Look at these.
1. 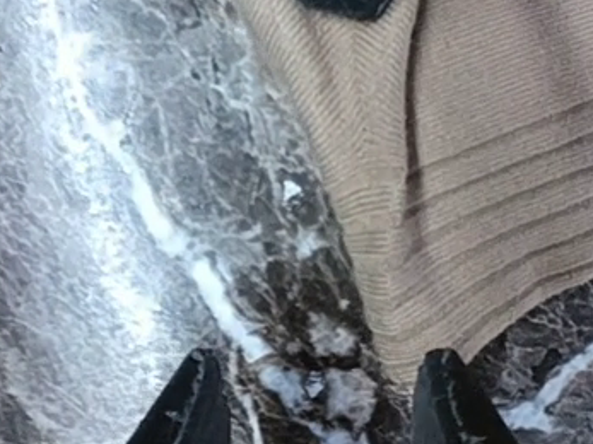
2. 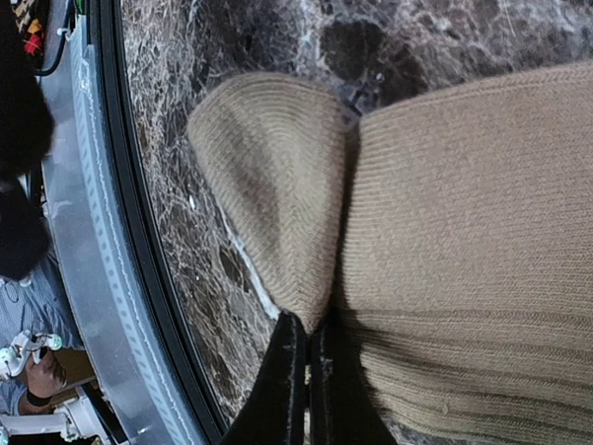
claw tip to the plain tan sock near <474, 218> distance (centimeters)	4.8
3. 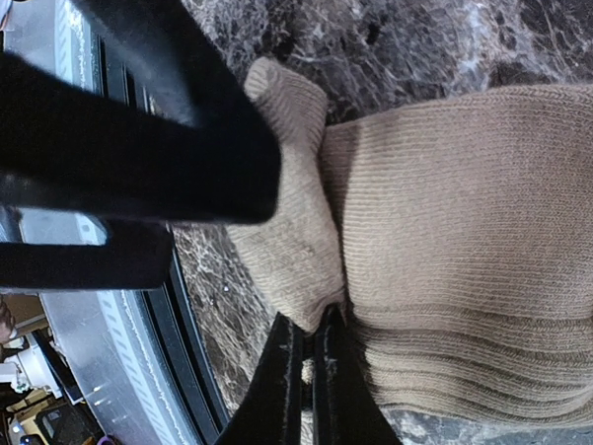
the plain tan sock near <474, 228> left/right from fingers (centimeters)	3.1 right
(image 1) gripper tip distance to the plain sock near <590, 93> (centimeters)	8.4
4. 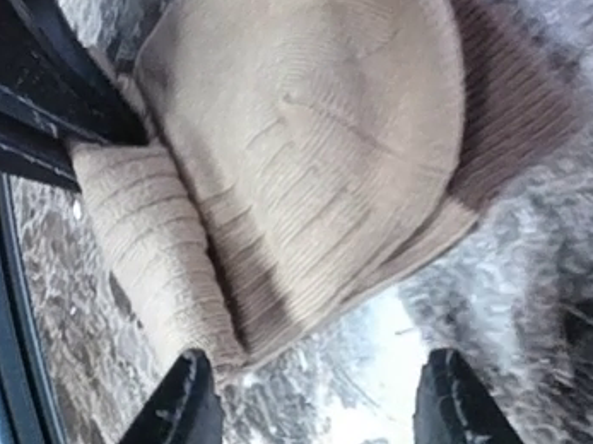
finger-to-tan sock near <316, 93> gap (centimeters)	5.6
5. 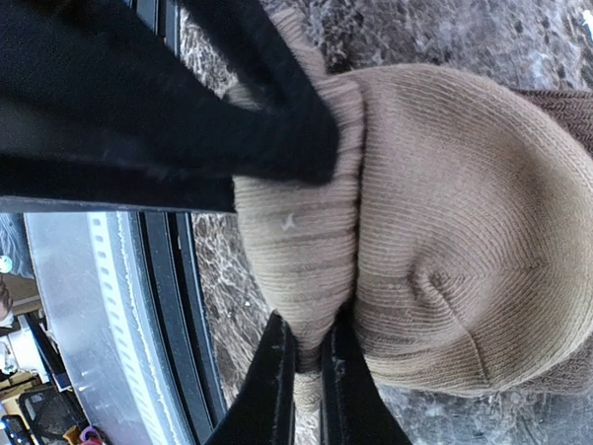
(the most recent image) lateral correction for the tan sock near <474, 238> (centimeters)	3.2 right
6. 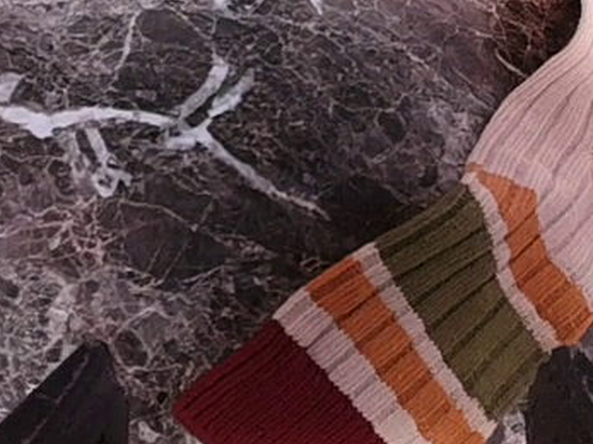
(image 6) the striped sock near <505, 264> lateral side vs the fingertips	right
